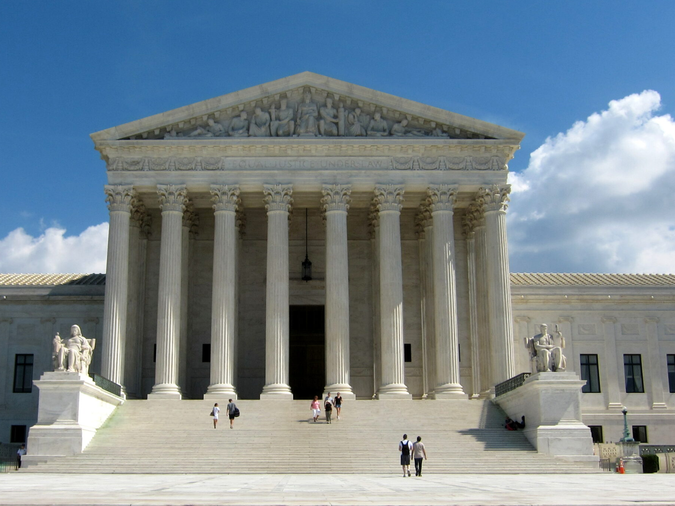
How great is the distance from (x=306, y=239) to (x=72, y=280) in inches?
660

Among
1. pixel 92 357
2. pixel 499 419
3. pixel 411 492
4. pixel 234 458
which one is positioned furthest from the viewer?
pixel 92 357

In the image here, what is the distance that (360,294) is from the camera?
5230 cm

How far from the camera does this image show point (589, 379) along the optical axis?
52.3 metres

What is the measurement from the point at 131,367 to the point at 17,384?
31.1ft

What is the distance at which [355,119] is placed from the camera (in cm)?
4671

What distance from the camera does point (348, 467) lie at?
31.7 metres

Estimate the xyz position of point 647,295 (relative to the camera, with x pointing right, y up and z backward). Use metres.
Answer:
(20.26, -2.78, -53.48)

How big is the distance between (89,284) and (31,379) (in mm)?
7294

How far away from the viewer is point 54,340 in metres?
36.8

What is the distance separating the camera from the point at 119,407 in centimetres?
4029

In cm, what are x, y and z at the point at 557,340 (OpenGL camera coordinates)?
(1007, -403, -3725)

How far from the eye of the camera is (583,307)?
53.5 m

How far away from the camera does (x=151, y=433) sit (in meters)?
36.0

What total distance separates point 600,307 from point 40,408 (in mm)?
35758

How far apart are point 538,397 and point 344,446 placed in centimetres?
895

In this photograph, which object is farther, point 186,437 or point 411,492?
point 186,437

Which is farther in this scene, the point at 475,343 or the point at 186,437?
the point at 475,343

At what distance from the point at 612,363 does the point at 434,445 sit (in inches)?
892

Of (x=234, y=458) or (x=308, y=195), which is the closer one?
(x=234, y=458)

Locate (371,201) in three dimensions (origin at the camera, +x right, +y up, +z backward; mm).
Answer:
(2025, 3043, -48018)

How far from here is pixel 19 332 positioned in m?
51.0

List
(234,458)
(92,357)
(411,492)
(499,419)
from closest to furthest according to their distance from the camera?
(411,492) < (234,458) < (499,419) < (92,357)
